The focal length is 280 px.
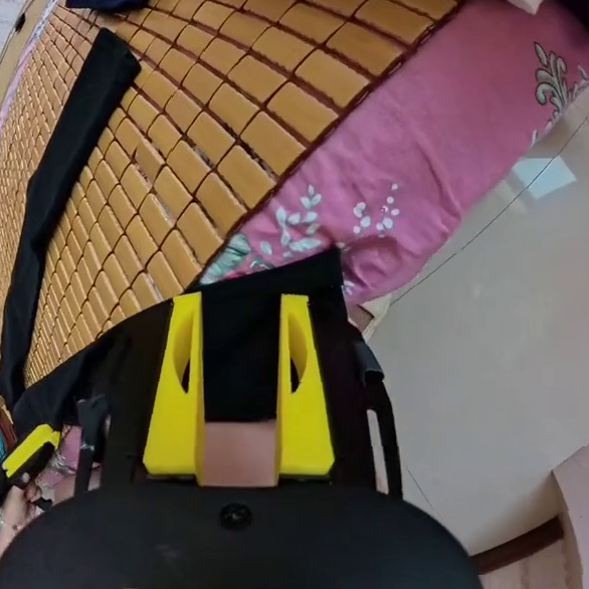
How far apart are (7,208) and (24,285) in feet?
0.876

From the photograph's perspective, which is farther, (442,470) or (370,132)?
(442,470)

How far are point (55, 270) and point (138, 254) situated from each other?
0.622 feet

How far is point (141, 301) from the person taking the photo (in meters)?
0.205

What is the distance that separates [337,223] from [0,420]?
1.249 meters

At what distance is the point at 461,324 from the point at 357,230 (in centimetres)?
59.9

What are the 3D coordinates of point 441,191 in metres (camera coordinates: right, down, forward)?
(0.083, -0.055, 0.142)

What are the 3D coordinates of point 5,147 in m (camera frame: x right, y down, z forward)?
(-0.698, -0.385, 0.395)

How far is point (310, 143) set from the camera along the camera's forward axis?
0.138m

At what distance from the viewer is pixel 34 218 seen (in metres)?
0.268

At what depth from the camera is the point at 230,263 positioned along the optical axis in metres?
0.172

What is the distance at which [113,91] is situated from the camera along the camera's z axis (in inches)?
7.26

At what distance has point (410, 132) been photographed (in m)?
0.127

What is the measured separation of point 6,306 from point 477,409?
1135 mm

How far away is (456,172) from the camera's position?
0.447 feet

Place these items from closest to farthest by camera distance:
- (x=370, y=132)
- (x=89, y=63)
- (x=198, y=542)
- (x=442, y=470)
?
1. (x=198, y=542)
2. (x=370, y=132)
3. (x=89, y=63)
4. (x=442, y=470)

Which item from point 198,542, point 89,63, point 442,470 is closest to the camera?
point 198,542

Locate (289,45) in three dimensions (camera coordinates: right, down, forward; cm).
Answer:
(0.5, -14.8, 13.1)

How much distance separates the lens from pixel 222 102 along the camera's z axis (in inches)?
6.07

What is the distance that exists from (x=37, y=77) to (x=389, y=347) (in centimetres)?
100.3

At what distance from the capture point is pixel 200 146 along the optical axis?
16.6cm

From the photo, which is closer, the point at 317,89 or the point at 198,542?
the point at 198,542

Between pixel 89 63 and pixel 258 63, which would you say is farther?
pixel 89 63
